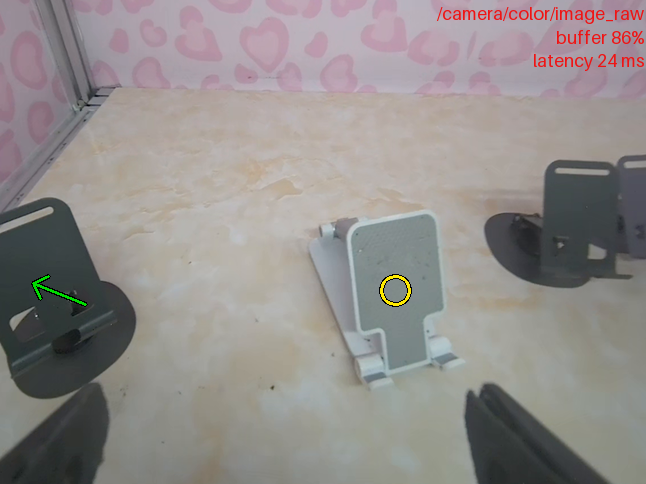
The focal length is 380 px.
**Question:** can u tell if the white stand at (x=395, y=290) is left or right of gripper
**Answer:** Right.

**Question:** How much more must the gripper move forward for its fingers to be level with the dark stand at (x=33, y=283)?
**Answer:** 0.116 m.

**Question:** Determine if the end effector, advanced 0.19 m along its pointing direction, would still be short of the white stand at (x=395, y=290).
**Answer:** No.

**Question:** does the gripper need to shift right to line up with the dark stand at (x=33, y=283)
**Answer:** No.

